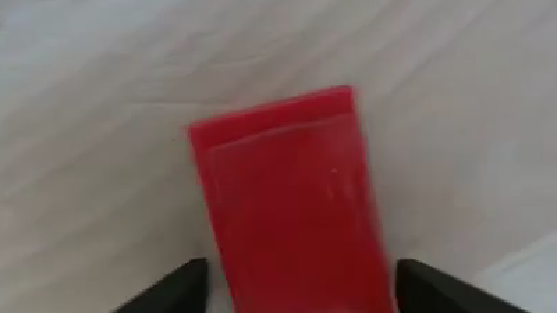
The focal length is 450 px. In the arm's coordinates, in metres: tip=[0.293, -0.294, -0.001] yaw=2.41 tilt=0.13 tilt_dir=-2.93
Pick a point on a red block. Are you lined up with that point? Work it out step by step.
Red block: at (293, 235)
Where the gripper would land: (298, 273)
Error right in the picture ≈ -0.004 m
Error up in the picture ≈ 0.015 m
Picture right, in the arm's axes = (cos(yaw), sin(yaw)) = (cos(2.41), sin(2.41)) = (-0.744, 0.668)
Picture up, in the arm's axes = (-sin(yaw), cos(yaw)) = (-0.668, -0.744)
Move = error right × picture right + error up × picture up = -0.004 × (-0.744, 0.668) + 0.015 × (-0.668, -0.744) = (-0.007, -0.014) m
Target = tip + move = (0.293, -0.294) + (-0.007, -0.014) = (0.286, -0.308) m
Distance to move = √((-0.007)² + (-0.014)²) = 0.016 m
Lined up (within 0.02 m)? 0.016 < 0.02, so yes
